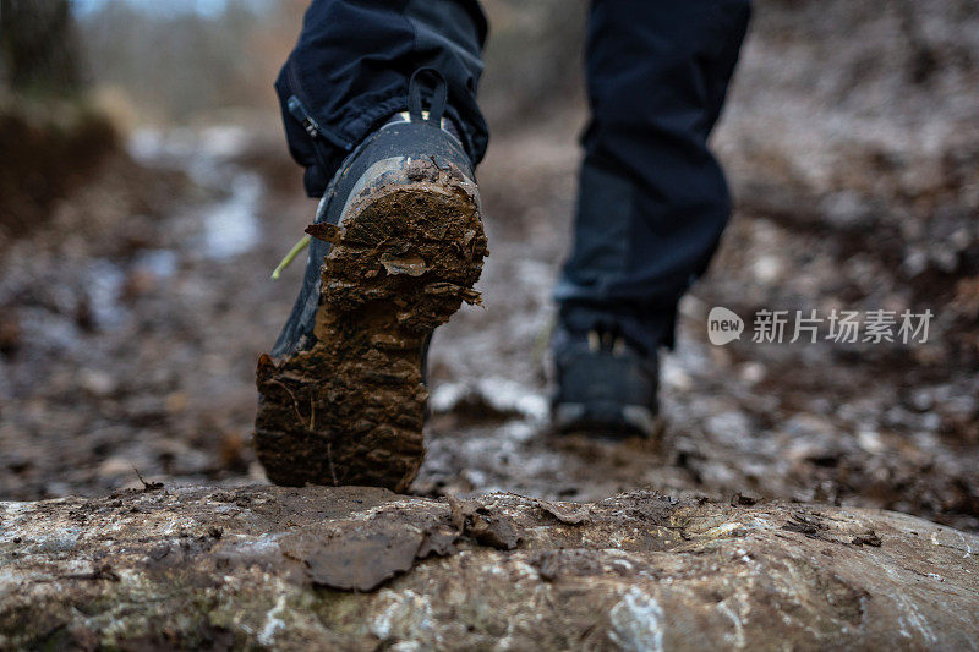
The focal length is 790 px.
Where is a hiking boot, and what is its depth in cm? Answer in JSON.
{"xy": [372, 310], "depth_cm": 53.1}
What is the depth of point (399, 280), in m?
0.513
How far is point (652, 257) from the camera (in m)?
0.773
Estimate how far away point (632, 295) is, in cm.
74.9
